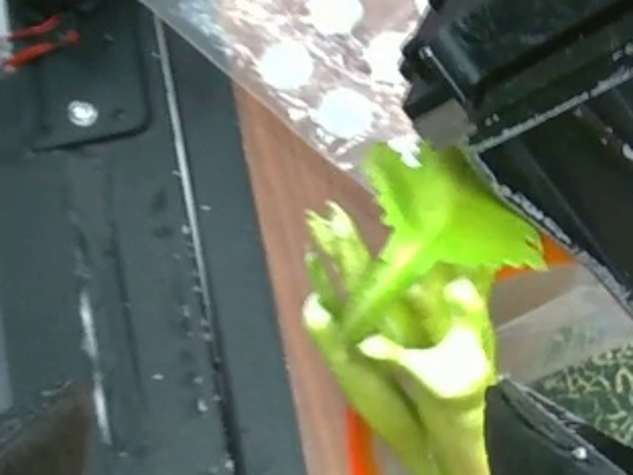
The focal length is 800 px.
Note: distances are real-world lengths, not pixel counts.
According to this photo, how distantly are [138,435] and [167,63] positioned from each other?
0.663 feet

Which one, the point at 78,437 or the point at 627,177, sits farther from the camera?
the point at 627,177

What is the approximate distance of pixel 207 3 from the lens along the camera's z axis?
0.441m

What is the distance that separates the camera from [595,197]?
16.5 cm

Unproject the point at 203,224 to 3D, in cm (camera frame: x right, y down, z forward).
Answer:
(-6.1, -0.7, 42.9)

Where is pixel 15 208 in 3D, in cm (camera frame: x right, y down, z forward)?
(-16.4, -1.6, 43.0)

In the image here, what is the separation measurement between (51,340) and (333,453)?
0.524ft

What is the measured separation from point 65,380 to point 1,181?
0.379 ft

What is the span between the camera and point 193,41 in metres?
0.442

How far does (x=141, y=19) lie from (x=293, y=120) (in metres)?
0.103

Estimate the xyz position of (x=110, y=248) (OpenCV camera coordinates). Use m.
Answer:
(-0.110, 0.006, 0.425)

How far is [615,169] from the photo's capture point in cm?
15.9

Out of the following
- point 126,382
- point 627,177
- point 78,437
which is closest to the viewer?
point 78,437

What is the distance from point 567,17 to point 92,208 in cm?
34.9

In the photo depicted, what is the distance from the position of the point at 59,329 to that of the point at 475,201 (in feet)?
0.996

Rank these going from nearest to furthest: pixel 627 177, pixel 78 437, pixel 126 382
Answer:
pixel 78 437 → pixel 627 177 → pixel 126 382

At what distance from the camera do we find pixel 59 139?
435 mm

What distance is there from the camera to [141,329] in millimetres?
416

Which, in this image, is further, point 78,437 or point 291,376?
point 291,376

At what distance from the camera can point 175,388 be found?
41.0 centimetres

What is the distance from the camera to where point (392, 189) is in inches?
6.94

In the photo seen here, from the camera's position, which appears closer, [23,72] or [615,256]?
[615,256]

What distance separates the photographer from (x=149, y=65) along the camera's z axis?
0.444m
